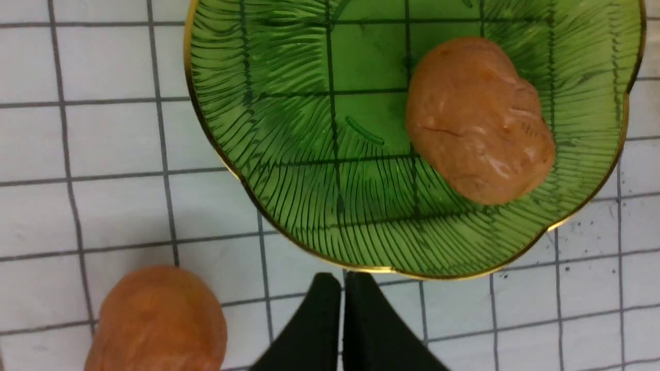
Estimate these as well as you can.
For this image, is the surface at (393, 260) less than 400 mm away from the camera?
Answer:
Yes.
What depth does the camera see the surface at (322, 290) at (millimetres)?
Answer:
103
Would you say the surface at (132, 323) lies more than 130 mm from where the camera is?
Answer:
Yes.
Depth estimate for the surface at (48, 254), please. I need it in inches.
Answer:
9.6
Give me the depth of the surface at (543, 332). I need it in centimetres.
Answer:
30.9
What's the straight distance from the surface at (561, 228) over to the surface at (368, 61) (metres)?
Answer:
0.167
